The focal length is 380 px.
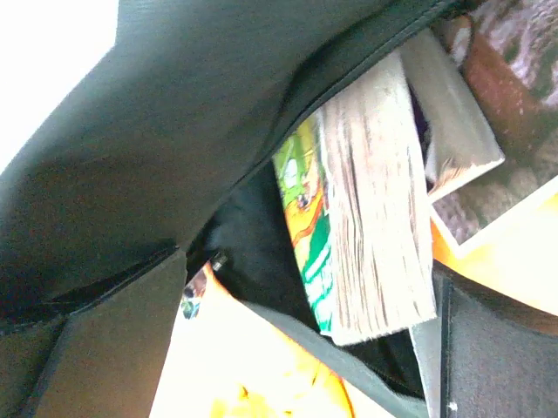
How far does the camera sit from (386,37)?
119 mm

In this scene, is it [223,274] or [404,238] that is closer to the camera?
[404,238]

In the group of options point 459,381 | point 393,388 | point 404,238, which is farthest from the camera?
point 393,388

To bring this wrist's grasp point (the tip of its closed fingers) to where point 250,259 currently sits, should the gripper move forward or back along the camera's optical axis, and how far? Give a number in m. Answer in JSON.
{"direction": "forward", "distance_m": 0.136}

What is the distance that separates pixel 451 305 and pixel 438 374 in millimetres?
23

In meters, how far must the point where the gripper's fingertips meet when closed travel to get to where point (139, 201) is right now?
0.062

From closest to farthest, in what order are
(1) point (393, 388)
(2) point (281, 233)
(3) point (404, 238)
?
1. (3) point (404, 238)
2. (1) point (393, 388)
3. (2) point (281, 233)

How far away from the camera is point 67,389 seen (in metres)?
0.079

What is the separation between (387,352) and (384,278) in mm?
134

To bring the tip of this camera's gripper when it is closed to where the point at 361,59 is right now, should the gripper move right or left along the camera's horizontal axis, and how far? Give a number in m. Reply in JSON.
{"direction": "right", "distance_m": 0.022}

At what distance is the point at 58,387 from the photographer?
0.077 m

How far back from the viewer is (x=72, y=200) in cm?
9.6

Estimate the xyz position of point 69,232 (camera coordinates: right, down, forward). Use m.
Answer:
(-0.054, 0.006, 0.101)

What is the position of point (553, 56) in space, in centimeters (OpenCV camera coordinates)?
(10.3, -5.8, 13.2)

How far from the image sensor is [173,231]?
13.6 cm

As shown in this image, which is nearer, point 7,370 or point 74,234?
point 7,370

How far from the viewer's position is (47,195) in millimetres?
90

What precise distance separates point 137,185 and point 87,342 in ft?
0.139

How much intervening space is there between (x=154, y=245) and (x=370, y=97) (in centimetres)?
9.0

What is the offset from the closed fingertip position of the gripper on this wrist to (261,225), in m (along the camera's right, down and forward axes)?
(-0.017, -0.006, 0.133)

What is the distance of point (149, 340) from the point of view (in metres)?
0.119

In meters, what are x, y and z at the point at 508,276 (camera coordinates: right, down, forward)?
(0.108, 0.032, 0.168)

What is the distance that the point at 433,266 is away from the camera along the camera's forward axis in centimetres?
11.1

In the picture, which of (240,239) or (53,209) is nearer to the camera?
(53,209)

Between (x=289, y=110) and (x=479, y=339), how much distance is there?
0.094 metres

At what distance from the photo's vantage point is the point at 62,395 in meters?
0.078

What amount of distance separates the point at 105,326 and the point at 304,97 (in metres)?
0.093
